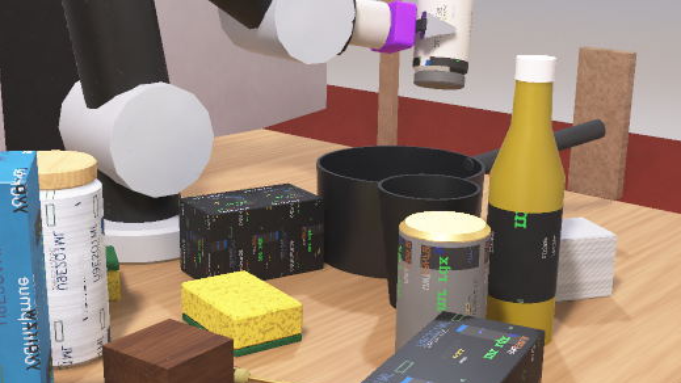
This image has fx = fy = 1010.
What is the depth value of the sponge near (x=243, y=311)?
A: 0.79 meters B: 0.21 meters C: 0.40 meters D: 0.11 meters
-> A
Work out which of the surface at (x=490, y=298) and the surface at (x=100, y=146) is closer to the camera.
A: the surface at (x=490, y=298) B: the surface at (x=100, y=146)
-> A
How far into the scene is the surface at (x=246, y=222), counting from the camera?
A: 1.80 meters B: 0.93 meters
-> B
